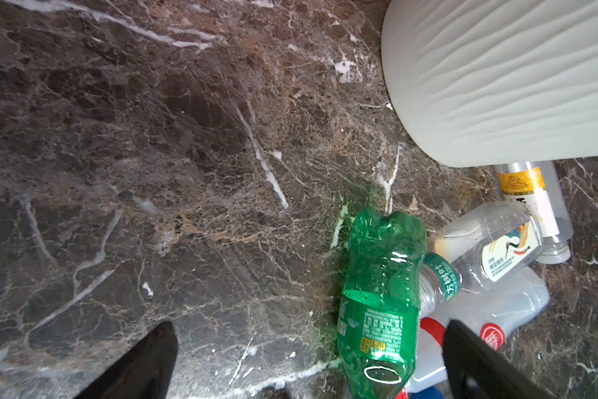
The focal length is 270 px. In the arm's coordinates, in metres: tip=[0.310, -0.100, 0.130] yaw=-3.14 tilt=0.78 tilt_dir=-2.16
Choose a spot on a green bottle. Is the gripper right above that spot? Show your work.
Green bottle: pixel (381, 293)
Where the gripper would land: (225, 279)
Offset right in the picture ≈ 0.097 m
Offset up in the picture ≈ -0.009 m
Picture right, in the arm's axes = (cos(yaw), sin(yaw)) = (cos(-3.14), sin(-3.14)) = (-1.000, -0.002)
Picture up, in the arm's axes = (-sin(yaw), cos(yaw)) = (0.002, -1.000)
Move = offset right * picture right + offset up * picture up = 0.097 * (-1.000, -0.002) + (-0.009) * (0.002, -1.000) = (-0.097, 0.009) m
Goal = tip + move = (0.310, -0.100) + (-0.097, 0.009) = (0.213, -0.091) m
Length of the move = sqrt((-0.097)^2 + 0.009^2) = 0.097 m
Lined up (within 0.02 m)? 0.097 >= 0.02, so no
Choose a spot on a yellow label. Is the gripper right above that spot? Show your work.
Yellow label: pixel (523, 182)
Where the gripper would land: (225, 279)
Offset right in the picture ≈ 0.346 m
Offset up in the picture ≈ 0.083 m
Picture right, in the arm's axes = (cos(yaw), sin(yaw)) = (cos(-3.14), sin(-3.14)) = (-1.000, -0.002)
Picture up, in the arm's axes = (-sin(yaw), cos(yaw)) = (0.002, -1.000)
Move = offset right * picture right + offset up * picture up = 0.346 * (-1.000, -0.002) + 0.083 * (0.002, -1.000) = (-0.346, -0.084) m
Goal = tip + move = (0.310, -0.100) + (-0.346, -0.084) = (-0.036, -0.184) m
Length of the move = sqrt((-0.346)^2 + (-0.084)^2) = 0.356 m
Lined up (within 0.02 m)? 0.356 >= 0.02, so no
